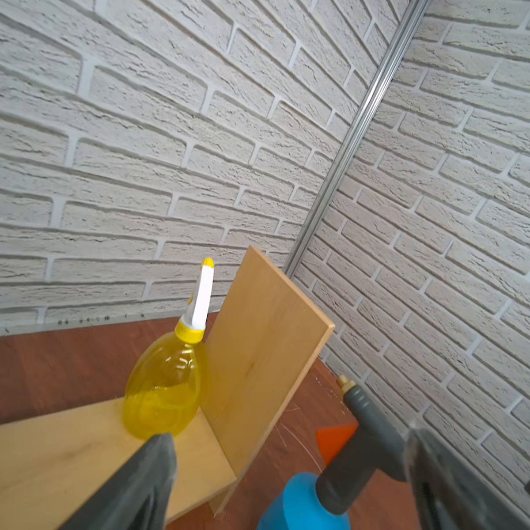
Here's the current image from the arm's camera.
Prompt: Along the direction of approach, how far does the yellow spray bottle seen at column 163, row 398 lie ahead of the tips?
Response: 17.4 cm from the fingertips.

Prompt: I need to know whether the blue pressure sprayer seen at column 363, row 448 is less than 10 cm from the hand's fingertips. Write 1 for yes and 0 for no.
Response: 0

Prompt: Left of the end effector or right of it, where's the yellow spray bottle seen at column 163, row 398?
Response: For the yellow spray bottle seen at column 163, row 398, it's left.

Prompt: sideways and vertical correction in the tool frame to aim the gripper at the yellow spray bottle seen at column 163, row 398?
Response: The sideways and vertical offset from the gripper's axis to the yellow spray bottle seen at column 163, row 398 is 14.4 cm to the left and 17.6 cm down.

